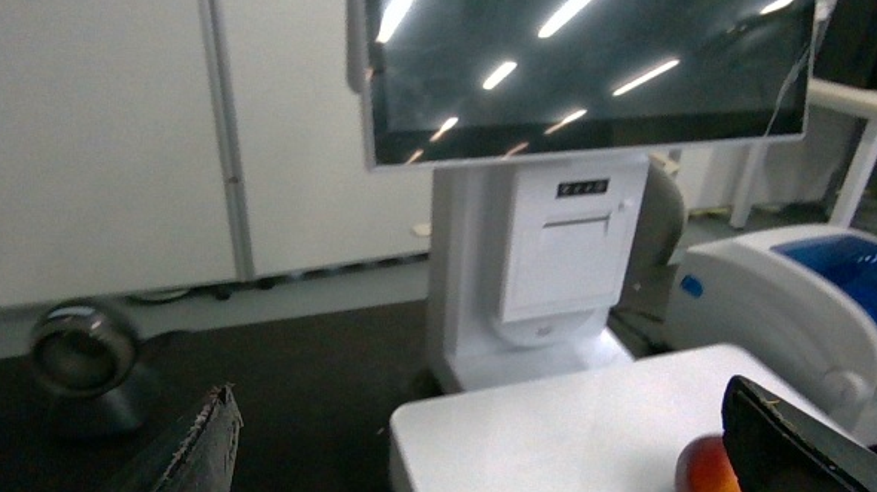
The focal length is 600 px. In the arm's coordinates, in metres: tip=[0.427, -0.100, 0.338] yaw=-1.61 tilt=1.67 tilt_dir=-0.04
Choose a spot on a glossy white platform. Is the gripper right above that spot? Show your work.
Glossy white platform: at (577, 477)
Where the gripper would land: below the picture
Gap right in the picture ≈ 0.110 m
Gap up in the picture ≈ 0.251 m
Picture right, in the arm's axes = (cos(yaw), sin(yaw)) = (cos(-1.61), sin(-1.61)) = (-0.039, -0.999)
Picture up, in the arm's axes = (-sin(yaw), cos(yaw)) = (0.999, -0.039)
Move = gap right · picture right + gap up · picture up = 0.110 · (-0.039, -0.999) + 0.251 · (0.999, -0.039) = (0.246, -0.120) m
Target = tip + move = (0.427, -0.100) + (0.246, -0.120) = (0.673, -0.220) m
Length of the move = √(0.246² + (-0.120)²) = 0.274 m
Lined up (within 0.02 m)? 0.274 ≥ 0.02, so no
